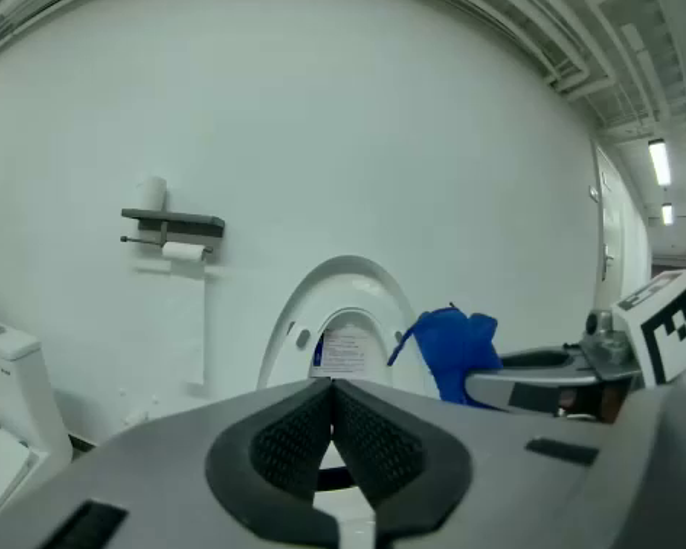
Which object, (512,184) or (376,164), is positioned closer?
(376,164)

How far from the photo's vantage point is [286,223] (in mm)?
622

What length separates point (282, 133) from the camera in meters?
0.60

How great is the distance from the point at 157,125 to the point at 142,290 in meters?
0.55

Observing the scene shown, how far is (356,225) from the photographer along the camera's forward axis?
672 mm

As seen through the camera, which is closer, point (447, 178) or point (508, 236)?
point (447, 178)

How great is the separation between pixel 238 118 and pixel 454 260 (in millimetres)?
891

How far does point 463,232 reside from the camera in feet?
2.55

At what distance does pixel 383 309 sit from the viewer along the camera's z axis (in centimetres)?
56.2

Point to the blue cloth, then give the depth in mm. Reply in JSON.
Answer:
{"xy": [454, 348], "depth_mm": 168}

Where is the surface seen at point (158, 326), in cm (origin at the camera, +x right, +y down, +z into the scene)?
(-57.3, 16.7, 54.8)

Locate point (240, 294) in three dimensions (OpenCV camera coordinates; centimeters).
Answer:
(-30.3, 6.1, 60.6)

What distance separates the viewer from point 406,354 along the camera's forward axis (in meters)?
0.55

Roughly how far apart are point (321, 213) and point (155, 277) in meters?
0.55

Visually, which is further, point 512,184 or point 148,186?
point 512,184

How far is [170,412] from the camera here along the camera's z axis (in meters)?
0.57

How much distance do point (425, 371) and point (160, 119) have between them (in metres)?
1.11

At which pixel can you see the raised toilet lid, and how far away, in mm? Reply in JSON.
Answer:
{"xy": [340, 323], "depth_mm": 527}

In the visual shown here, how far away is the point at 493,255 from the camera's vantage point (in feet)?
2.72
